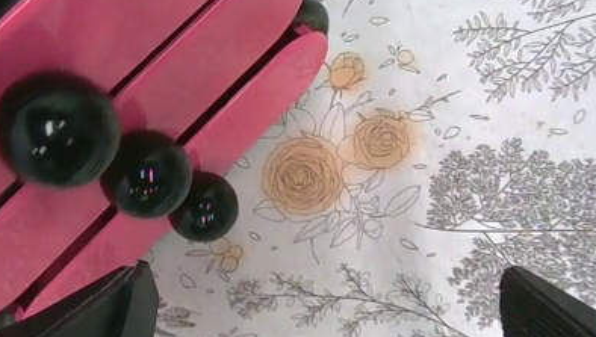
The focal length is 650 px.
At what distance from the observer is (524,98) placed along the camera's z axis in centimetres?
30.4

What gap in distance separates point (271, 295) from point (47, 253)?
0.106m

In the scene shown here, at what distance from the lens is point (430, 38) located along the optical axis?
318 mm

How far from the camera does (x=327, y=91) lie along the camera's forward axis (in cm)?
32.0

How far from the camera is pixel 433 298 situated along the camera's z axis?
0.953ft

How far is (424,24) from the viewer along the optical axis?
320 millimetres

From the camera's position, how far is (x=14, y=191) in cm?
20.4

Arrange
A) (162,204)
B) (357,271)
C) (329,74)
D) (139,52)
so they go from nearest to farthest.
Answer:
1. (139,52)
2. (162,204)
3. (357,271)
4. (329,74)

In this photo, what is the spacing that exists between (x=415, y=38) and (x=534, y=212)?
0.334 ft

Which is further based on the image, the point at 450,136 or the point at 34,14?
the point at 450,136

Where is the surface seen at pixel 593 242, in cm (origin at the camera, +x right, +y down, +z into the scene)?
(13.4, 3.3, 28.5)

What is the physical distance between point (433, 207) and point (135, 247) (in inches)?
5.36

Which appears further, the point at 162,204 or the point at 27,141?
the point at 162,204

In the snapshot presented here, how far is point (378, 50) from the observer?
32.1 centimetres

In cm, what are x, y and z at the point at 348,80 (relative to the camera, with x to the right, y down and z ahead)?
(2.5, -4.3, 32.0)

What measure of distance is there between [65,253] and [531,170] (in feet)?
0.673

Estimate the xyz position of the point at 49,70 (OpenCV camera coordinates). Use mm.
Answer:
(-62, -24, 167)

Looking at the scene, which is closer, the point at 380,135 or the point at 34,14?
the point at 34,14

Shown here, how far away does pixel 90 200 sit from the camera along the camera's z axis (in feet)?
0.764

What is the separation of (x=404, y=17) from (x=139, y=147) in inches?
6.46

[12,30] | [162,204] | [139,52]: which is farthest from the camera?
[162,204]

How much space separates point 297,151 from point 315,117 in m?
0.019

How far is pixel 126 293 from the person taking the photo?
12.9cm
